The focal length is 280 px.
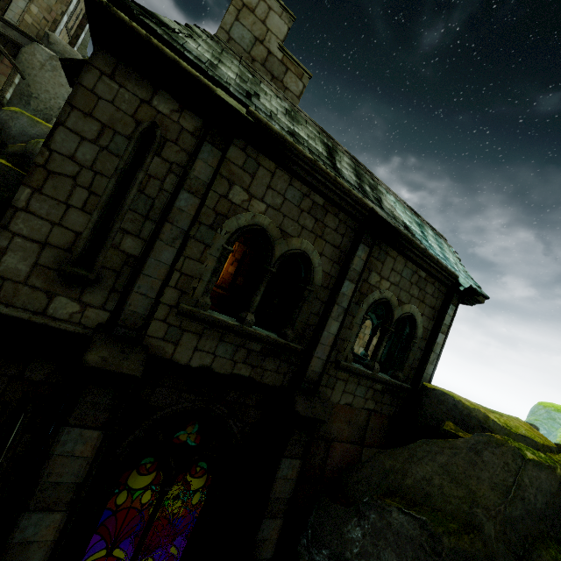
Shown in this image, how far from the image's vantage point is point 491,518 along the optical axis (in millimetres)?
4465

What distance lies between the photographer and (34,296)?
3916 millimetres

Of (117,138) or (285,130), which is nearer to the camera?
(117,138)

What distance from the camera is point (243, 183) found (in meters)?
4.96

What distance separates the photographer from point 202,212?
4.70 m

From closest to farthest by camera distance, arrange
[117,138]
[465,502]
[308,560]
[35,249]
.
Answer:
[35,249] < [117,138] < [465,502] < [308,560]

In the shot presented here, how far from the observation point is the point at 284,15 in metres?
6.50

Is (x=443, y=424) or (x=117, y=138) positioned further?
(x=443, y=424)

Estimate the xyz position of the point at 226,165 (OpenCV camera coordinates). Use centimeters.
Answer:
(-92, -197, 479)

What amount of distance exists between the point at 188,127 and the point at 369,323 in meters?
20.4

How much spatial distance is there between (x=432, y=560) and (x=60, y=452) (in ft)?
18.5

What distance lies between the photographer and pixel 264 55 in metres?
6.40

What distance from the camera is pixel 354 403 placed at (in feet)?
22.8

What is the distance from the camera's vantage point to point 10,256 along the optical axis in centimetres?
375

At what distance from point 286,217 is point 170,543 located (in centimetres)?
888

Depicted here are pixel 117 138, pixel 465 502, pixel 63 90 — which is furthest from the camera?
pixel 63 90

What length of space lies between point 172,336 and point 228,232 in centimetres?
200

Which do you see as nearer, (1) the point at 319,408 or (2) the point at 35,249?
(2) the point at 35,249

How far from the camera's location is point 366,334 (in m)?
22.2

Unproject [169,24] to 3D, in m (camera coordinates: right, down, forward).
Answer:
(-1.81, -4.17, 4.58)

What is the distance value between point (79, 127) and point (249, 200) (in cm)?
261

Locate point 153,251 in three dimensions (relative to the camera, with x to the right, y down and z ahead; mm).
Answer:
(-2011, -466, 4453)

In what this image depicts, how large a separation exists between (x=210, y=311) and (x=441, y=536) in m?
5.14
